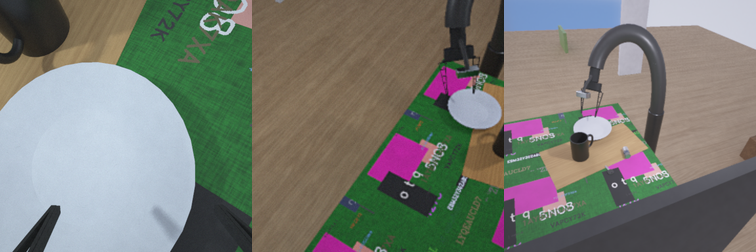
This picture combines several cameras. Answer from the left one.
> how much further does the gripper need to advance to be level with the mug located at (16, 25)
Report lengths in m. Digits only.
0.093
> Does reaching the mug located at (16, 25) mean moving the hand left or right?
left
